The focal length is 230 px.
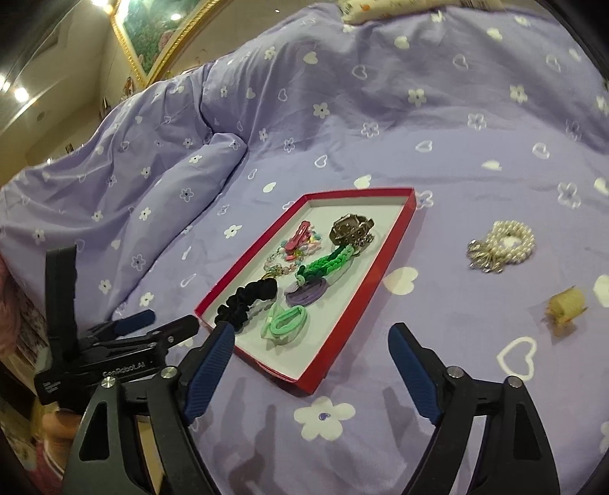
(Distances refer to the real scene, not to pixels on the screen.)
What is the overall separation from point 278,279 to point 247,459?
226 mm

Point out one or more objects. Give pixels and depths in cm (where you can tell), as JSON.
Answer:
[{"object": "mint hair tie", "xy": [286, 322]}, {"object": "red tray", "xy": [353, 300], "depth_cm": 19.7}, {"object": "pearl bracelet", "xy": [502, 243]}, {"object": "black scrunchie", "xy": [247, 300], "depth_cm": 27.6}, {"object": "pink clip", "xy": [299, 236], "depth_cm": 34.3}, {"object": "bronze bracelet", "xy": [350, 228]}]

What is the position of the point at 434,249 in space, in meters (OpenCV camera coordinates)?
(0.138, -0.014, 0.234)

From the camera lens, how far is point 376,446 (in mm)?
115

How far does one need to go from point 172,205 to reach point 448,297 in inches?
27.25

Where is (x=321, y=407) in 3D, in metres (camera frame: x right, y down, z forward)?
(0.009, 0.109, 0.151)

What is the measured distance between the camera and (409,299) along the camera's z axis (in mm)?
202

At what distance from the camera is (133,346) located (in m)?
0.127

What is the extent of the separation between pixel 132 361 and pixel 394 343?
16.5cm

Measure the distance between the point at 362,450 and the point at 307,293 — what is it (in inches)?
6.74

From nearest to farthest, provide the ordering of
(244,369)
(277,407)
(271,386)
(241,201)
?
(277,407)
(271,386)
(244,369)
(241,201)

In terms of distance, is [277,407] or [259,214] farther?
[259,214]

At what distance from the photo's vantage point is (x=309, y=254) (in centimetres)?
32.6

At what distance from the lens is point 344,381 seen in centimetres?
16.7

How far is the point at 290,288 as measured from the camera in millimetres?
259

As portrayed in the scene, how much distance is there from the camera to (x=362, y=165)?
0.440 m

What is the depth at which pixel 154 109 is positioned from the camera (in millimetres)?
636
